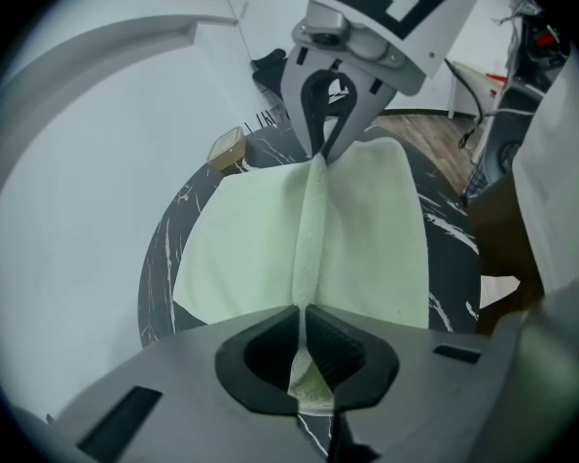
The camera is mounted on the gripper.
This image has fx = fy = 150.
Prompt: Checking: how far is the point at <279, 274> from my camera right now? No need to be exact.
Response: about 18 cm

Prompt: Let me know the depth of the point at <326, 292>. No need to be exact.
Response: about 14 cm

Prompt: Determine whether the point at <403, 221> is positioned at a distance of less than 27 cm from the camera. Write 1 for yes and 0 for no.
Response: 1

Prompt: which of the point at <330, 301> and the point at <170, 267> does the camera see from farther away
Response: the point at <170, 267>

